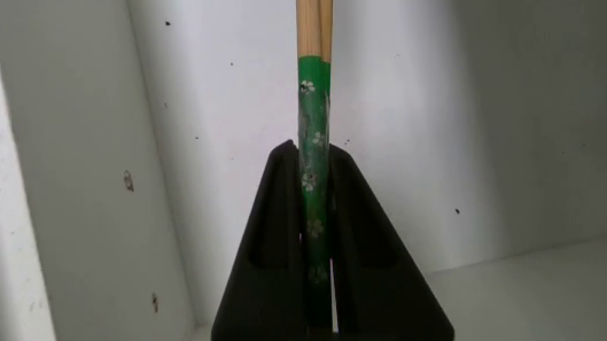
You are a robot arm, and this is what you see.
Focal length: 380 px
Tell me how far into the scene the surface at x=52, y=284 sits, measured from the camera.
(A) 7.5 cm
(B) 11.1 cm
B
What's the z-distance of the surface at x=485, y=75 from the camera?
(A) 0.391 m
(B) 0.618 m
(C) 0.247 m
C
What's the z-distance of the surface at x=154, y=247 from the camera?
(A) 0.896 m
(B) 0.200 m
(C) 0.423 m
B
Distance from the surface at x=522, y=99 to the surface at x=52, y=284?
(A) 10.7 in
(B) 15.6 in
A
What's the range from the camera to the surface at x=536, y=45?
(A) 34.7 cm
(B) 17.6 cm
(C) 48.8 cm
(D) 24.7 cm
D
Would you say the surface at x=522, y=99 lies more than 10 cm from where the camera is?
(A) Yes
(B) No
A
